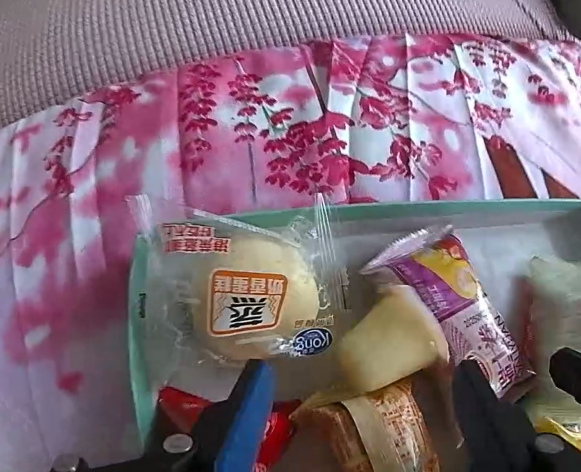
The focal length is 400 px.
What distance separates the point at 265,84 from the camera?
0.835ft

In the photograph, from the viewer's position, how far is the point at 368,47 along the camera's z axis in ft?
0.908

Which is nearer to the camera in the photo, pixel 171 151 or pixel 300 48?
pixel 171 151

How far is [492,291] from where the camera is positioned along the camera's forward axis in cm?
20.8

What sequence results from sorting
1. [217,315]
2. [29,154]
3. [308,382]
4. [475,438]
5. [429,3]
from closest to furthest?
[475,438]
[217,315]
[308,382]
[29,154]
[429,3]

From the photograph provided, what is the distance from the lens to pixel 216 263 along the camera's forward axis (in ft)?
0.500

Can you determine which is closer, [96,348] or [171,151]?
[96,348]

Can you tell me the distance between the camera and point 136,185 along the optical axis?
21.8 centimetres

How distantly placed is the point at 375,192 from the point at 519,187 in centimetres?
11.0

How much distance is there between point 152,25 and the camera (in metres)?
0.270

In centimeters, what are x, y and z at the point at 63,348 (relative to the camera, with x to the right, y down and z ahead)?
(-12.6, 5.6, 18.2)

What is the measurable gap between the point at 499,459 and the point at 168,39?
31.9 centimetres

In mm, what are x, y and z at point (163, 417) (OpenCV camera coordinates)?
(-61, 80, 160)

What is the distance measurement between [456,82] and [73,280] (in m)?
0.294

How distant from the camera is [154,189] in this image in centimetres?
21.8

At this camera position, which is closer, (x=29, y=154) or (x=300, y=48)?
(x=29, y=154)

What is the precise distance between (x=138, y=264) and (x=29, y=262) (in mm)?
90

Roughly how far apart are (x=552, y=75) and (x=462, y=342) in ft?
0.948

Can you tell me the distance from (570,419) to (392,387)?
8.8 centimetres

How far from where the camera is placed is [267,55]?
270mm

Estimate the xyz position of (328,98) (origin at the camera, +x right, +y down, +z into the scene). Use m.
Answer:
(0.023, -0.091, 0.249)

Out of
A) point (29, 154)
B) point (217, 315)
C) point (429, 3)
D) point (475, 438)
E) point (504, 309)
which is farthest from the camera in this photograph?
point (429, 3)

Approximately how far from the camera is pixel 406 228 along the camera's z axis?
8.10 inches
